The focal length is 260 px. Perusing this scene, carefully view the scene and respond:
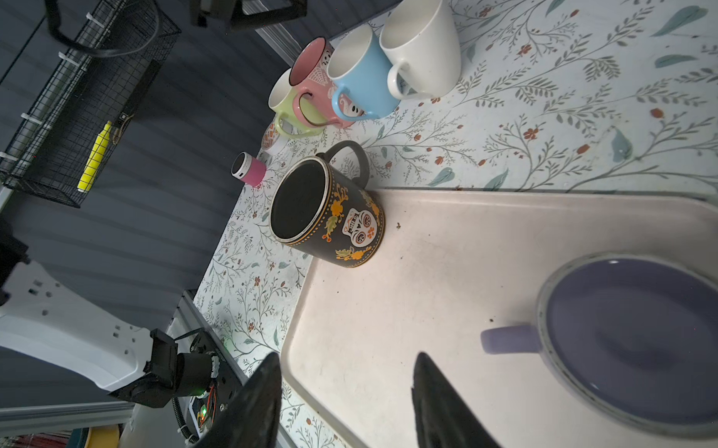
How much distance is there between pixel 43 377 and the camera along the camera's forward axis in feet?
1.726

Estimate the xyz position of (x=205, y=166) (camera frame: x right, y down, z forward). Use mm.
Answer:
(-415, -146, 679)

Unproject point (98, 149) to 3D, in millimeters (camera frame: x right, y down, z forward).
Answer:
(-452, -122, 424)

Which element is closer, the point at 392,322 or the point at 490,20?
the point at 392,322

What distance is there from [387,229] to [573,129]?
0.689ft

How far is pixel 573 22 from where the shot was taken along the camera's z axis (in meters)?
0.289

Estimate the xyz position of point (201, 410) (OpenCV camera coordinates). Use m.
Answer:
(-0.275, 0.303, 0.445)

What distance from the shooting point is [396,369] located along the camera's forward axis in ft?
0.903

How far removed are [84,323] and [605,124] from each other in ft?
1.895

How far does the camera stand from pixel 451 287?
270 mm

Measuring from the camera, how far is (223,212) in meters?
0.731

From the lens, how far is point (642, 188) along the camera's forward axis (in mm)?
212

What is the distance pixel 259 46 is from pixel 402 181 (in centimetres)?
67.1

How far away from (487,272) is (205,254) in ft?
2.372

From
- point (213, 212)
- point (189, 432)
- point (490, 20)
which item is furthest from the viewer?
point (213, 212)

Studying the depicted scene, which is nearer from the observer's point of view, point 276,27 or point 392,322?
point 392,322

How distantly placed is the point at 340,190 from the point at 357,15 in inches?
22.12

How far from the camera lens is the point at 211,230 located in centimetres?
71.5

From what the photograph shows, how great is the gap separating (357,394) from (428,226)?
0.636 feet

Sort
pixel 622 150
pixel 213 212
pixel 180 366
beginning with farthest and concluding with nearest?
pixel 213 212 → pixel 180 366 → pixel 622 150

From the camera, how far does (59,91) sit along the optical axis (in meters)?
0.458

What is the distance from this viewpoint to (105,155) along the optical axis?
43.4 cm
